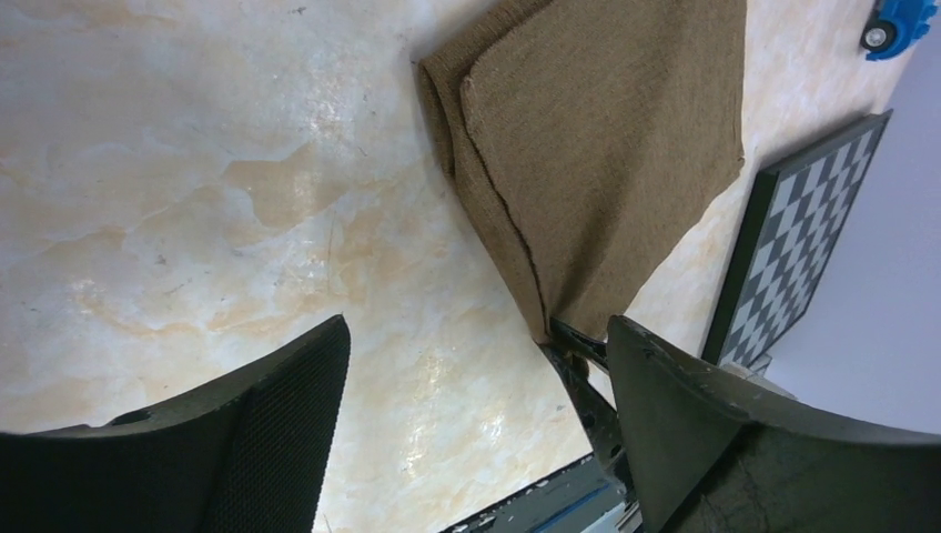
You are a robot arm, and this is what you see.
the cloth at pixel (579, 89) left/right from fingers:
Right 4.9 cm
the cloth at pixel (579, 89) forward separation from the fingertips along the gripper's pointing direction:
13.7 cm
